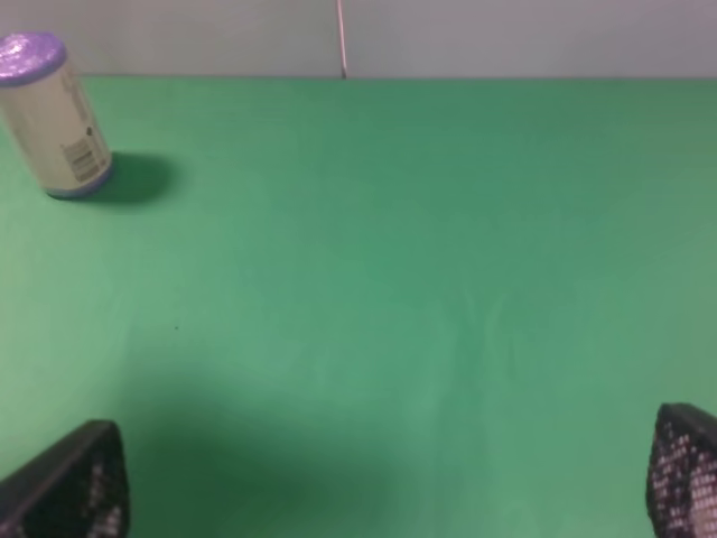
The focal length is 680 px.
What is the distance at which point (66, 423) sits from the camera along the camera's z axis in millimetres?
422

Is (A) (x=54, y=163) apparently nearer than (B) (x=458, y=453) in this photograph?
No

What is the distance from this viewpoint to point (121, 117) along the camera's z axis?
64.9 centimetres

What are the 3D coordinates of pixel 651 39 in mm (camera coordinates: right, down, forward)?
(262, -208, 620)

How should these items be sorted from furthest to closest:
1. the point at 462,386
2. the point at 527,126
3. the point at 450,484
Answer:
1. the point at 527,126
2. the point at 462,386
3. the point at 450,484

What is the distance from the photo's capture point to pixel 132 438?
41.1cm

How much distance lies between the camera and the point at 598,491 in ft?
1.22

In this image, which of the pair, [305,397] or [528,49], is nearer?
[305,397]

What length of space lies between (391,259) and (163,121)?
0.930ft

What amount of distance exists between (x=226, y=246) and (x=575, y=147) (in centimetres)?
30.1

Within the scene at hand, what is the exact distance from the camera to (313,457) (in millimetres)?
394

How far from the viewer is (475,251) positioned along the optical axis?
498 millimetres

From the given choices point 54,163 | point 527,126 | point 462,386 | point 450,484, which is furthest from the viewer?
point 527,126

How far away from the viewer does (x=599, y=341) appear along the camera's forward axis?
1.434 ft

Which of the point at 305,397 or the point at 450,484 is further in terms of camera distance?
the point at 305,397

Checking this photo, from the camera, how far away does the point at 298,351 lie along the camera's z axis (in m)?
0.45

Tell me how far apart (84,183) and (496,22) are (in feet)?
1.27

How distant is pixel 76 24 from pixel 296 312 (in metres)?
0.41

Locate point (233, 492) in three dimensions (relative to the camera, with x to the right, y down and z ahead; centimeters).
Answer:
(-7.1, 12.4, 38.3)

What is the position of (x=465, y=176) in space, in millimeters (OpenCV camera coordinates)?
(86, -77, 560)

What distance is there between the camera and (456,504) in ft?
1.22

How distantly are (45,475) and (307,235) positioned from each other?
437mm

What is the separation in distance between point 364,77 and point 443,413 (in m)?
0.39
